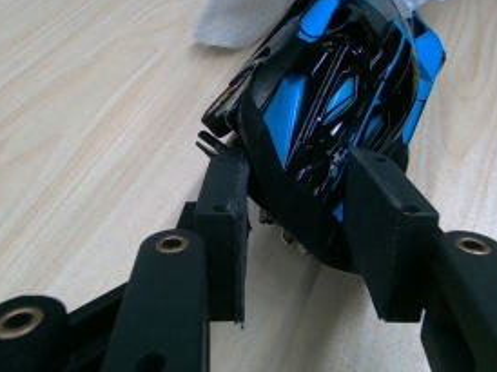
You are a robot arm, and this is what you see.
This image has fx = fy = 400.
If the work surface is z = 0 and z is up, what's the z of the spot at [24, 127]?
0.0 in
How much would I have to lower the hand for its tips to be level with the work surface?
1.5 in
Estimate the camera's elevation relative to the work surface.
5.1 in
